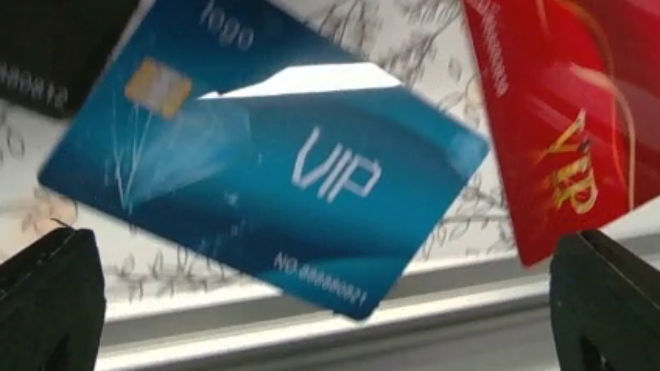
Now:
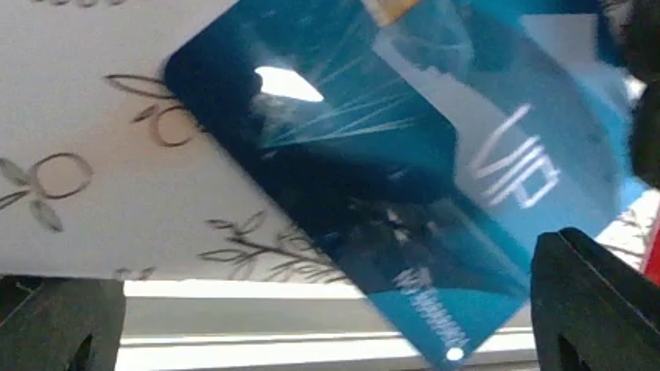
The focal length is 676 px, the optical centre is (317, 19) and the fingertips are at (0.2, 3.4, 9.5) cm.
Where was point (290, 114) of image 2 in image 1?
[133, 184]
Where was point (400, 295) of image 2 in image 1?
[288, 273]
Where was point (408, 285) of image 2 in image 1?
[287, 264]
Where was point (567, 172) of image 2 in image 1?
[385, 161]
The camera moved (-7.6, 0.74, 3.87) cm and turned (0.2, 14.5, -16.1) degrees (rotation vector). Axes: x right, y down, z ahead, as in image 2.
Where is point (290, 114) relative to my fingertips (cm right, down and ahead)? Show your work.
Match in image 1: (133, 184)
Lens distortion: small
With the camera's turn undone = (133, 184) rotated by (-0.2, -14.5, 16.1) degrees = (-113, 116)
Disparity in x = -113 - 290 = -403 px
Pixels from centre = -113 - 317 = -430 px
Depth = (focal length * move right - pixels from centre * move ahead) / disparity = (676 * (-7.6) - (-430) * 3.87) / (-403) = (-5137.6 - (-1664.1)) / (-403) = -3473.5 / (-403) = 8.6 cm
Right of the camera = (x - centre x) * depth / focal length = (290 - 317) * 8.6 / 676 = -0.3 cm
Down from the camera = (y - centre y) * depth / focal length = (114 - 19) * 8.6 / 676 = 1.2 cm
Offset = (right, down, depth) - fingertips = (-0.3, 1.2, 8.6) - (0.2, 3.4, 9.5) = (-0.5, -2.2, -0.9) cm
Would the fingertips close on that exact spot? no
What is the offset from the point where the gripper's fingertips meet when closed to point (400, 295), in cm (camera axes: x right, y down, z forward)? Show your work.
Match in image 1: (288, 273)
Lens distortion: small
With the camera's turn undone = (288, 273) rotated by (-0.2, -14.5, 16.1) degrees = (37, 247)
Disparity in x = 37 - 400 = -363 px
Pixels from centre = 37 - 317 = -280 px
Depth = (focal length * move right - pixels from centre * move ahead) / disparity = (676 * (-7.6) - (-280) * 3.87) / (-363) = (-5137.6 - (-1083.6)) / (-363) = -4054 / (-363) = 11.2 cm
Right of the camera = (x - centre x) * depth / focal length = (400 - 317) * 11.2 / 676 = 1.4 cm
Down from the camera = (y - centre y) * depth / focal length = (295 - 19) * 11.2 / 676 = 4.6 cm
Offset = (right, down, depth) - fingertips = (1.4, 4.6, 11.2) - (0.2, 3.4, 9.5) = (1.2, 1.2, 1.7) cm
Would the fingertips close on that exact spot? maybe
